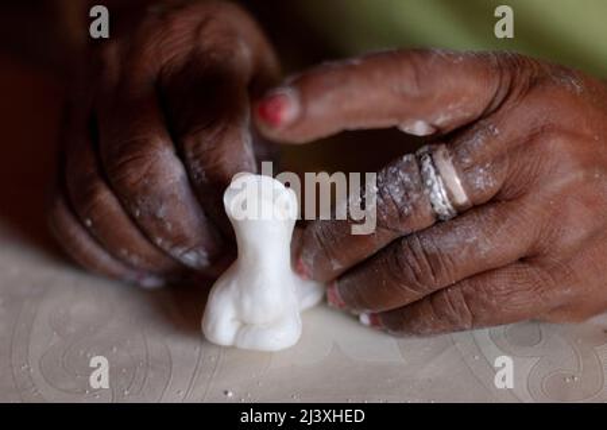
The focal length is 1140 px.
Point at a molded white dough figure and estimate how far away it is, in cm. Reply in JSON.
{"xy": [259, 271], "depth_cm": 31.4}
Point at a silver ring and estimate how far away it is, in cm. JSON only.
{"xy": [441, 182], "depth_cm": 29.8}
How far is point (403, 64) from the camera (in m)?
0.280
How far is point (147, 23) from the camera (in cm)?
36.1
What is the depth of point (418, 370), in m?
0.318
